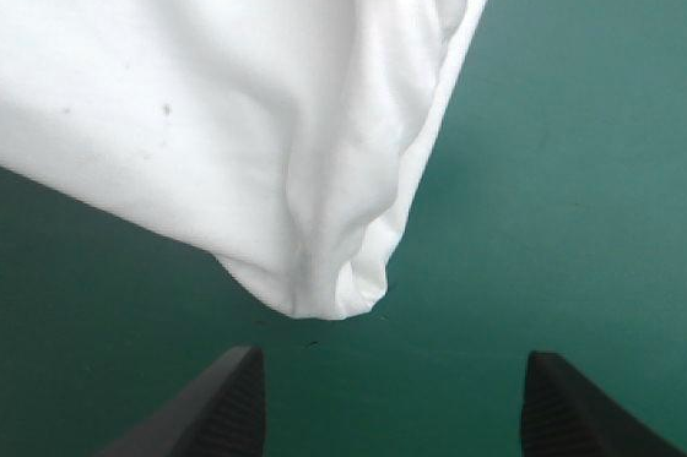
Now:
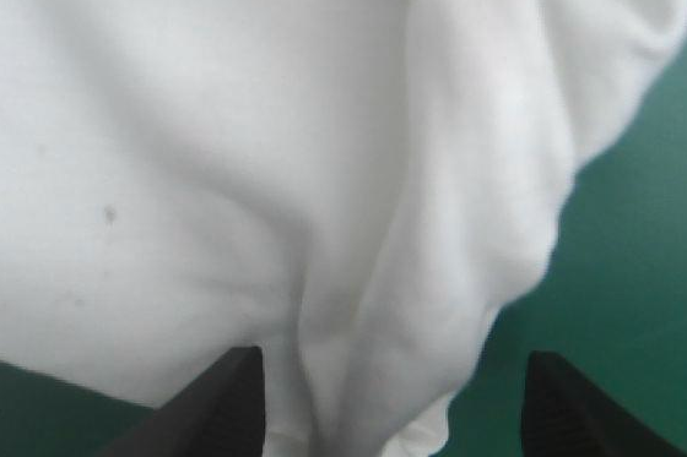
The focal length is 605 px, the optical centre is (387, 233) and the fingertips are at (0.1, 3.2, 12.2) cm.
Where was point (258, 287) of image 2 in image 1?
[261, 160]
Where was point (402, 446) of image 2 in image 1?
[355, 277]
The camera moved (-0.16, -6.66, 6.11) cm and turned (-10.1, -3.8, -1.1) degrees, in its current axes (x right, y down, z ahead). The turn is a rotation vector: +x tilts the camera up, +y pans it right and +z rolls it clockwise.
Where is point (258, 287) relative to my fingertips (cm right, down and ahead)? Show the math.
Same point in image 1: (261, 160)
Lens distortion: small
With the camera's turn undone = (261, 160) rotated by (10.1, 3.8, 1.1) degrees = (301, 48)
Shift in y = 48 − 287 = -239 px
Pixels from centre = 48 − 233 = -185 px
Depth = (focal length × move down − pixels from centre × move ahead) / shift = (605 × (-6.66) − (-185) × 6.11) / (-239) = (-4029.3 − (-1130.35)) / (-239) = -2898.95 / (-239) = 12.1 cm
Right of the camera = (x − centre x) × depth / focal length = (258 − 387) × 12.1 / 605 = -2.6 cm
Down from the camera = (y − centre y) × depth / focal length = (287 − 233) × 12.1 / 605 = 1.1 cm
Offset = (right, down, depth) − fingertips = (-2.6, 1.1, 12.1) − (0.1, 3.2, 12.2) = (-2.7, -2.1, -0.1) cm
Between the fingers? no
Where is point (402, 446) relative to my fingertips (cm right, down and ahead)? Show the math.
Same point in image 1: (355, 277)
Lens distortion: small
With the camera's turn undone = (355, 277) rotated by (10.1, 3.8, 1.1) degrees = (395, 170)
Shift in y = 170 − 446 = -276 px
Pixels from centre = 170 − 233 = -63 px
Depth = (focal length × move down − pixels from centre × move ahead) / shift = (605 × (-6.66) − (-63) × 6.11) / (-276) = (-4029.3 − (-384.93)) / (-276) = -3644.37 / (-276) = 13.2 cm
Right of the camera = (x − centre x) × depth / focal length = (402 − 387) × 13.2 / 605 = 0.3 cm
Down from the camera = (y − centre y) × depth / focal length = (446 − 233) × 13.2 / 605 = 4.6 cm
Offset = (right, down, depth) − fingertips = (0.3, 4.6, 13.2) − (0.1, 3.2, 12.2) = (0.2, 1.4, 1.0) cm
Between the fingers? maybe
